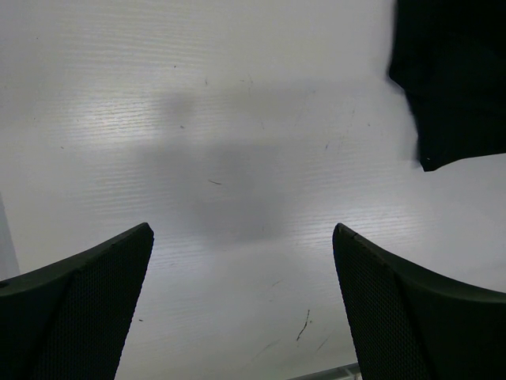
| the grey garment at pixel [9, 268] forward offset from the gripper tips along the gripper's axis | 3.3 cm. |
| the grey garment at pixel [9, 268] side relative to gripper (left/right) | Left. |
